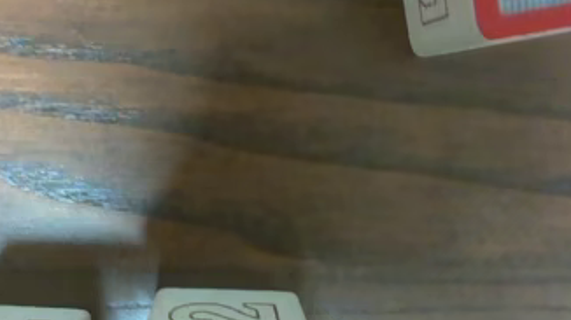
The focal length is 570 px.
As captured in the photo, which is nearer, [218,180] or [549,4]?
[549,4]

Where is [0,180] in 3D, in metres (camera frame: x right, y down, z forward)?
(-0.059, 0.004, 0.110)

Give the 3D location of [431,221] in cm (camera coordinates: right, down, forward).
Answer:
(2.9, 1.2, 12.1)

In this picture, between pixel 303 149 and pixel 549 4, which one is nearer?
pixel 549 4

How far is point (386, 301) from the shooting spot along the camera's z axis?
4.78 inches

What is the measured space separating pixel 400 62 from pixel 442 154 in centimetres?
2.0

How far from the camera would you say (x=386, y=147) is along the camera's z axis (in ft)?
0.39

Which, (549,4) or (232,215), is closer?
(549,4)

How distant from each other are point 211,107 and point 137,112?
0.049ft

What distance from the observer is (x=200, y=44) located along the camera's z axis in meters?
0.11

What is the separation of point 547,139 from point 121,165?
3.35 inches

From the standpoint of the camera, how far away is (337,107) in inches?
4.58

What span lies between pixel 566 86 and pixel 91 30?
0.09 meters

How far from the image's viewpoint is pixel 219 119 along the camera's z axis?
11.4 cm

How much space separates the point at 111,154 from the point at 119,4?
30mm

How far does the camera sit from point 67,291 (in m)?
0.11

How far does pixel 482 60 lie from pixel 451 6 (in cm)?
2.8

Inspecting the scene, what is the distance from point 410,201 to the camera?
0.12 metres

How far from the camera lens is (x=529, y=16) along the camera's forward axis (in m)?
0.09

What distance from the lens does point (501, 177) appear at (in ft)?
0.40

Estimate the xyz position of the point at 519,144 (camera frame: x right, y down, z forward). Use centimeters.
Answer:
(4.6, -0.3, 12.1)
